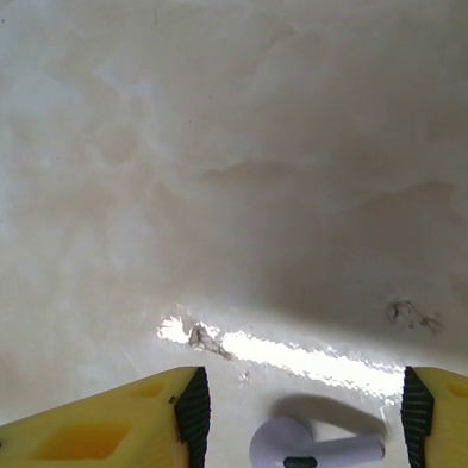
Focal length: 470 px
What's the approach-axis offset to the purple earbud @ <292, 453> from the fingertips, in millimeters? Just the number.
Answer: 6
